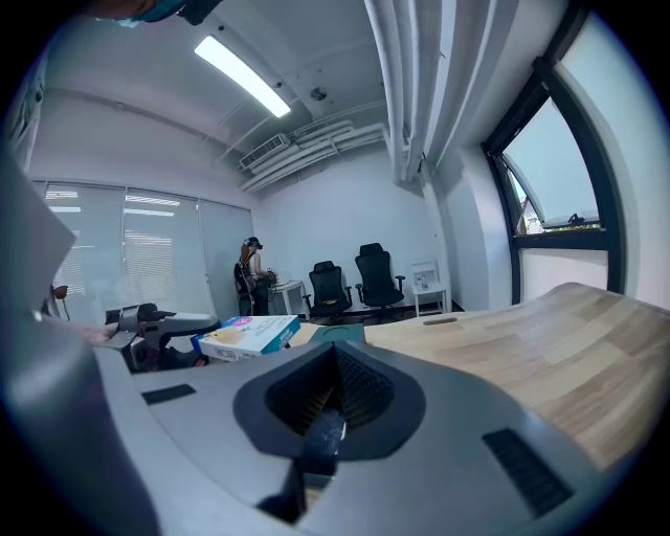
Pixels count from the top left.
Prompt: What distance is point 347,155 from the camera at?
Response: 2.47 m.

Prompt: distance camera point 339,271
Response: 2.51 m.

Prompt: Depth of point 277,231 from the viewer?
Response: 3.05 m.

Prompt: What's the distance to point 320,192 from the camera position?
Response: 2.69 m.

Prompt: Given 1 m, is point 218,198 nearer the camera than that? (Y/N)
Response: N.

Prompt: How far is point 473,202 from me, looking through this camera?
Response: 1.06 m.

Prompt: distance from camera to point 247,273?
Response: 2.11 m.

